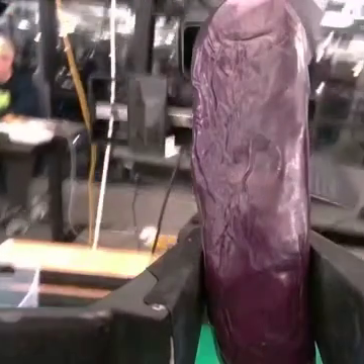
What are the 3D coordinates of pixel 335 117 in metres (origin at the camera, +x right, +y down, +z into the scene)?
(1.586, -0.669, 3.213)

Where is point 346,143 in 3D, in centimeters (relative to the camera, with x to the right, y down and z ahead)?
(171.0, -39.8, 321.2)

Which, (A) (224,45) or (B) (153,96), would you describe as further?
(B) (153,96)

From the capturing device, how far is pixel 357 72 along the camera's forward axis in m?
3.009

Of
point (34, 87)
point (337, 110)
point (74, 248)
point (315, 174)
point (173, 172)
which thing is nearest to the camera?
point (74, 248)

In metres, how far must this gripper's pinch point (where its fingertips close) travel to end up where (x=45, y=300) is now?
0.471

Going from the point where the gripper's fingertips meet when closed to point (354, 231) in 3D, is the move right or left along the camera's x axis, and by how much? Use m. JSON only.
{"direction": "right", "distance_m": 0.352}

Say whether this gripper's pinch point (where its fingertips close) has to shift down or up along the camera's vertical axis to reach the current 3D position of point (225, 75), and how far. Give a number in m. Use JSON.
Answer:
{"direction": "up", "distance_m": 0.047}

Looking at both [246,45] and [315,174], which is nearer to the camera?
[246,45]

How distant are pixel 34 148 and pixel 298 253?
1809mm

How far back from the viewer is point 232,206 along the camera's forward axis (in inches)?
3.21

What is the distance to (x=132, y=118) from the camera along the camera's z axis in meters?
0.276

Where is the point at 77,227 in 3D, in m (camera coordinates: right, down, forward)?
(-0.703, 0.315, 2.347)

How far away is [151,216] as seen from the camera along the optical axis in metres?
2.779

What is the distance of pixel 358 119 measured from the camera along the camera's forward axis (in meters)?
3.111

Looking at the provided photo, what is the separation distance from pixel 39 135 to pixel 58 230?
0.632m

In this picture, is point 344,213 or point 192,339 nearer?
point 192,339

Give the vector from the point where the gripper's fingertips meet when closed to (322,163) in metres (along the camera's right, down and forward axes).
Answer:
(0.450, -0.084, 0.945)

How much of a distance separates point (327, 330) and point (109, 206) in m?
2.894

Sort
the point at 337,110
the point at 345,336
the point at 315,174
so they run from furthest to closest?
the point at 337,110 → the point at 315,174 → the point at 345,336

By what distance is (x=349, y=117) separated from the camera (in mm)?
3139

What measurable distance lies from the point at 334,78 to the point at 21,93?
274.2cm

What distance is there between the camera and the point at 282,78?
0.077 meters

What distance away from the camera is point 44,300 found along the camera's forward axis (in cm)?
49.5

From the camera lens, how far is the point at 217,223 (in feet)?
0.274

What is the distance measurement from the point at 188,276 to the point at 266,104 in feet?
0.146

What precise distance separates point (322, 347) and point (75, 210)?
2416 mm
